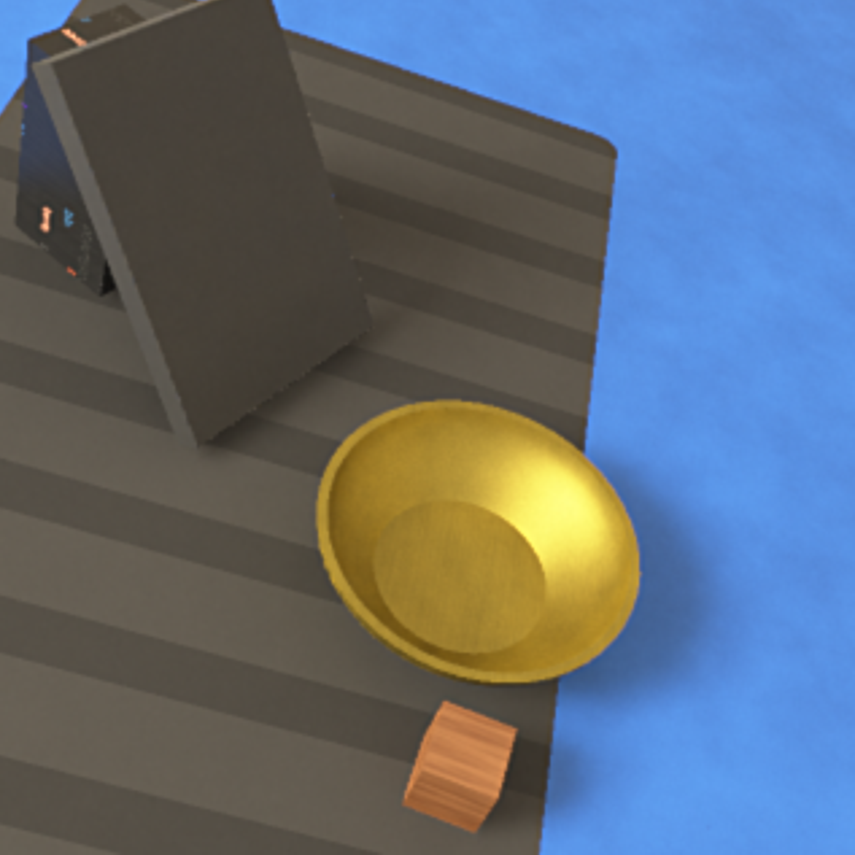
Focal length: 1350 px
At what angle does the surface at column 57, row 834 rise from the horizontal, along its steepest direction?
0 deg

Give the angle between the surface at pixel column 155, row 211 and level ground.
52 deg

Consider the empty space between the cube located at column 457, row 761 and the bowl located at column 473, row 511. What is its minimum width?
1 cm

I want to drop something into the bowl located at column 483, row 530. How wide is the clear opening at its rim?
13 cm

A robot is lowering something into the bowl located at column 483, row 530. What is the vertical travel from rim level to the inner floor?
3 cm

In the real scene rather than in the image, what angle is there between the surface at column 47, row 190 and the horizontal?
90 deg

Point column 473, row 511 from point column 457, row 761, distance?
13 cm

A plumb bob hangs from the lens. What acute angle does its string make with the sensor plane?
48 deg

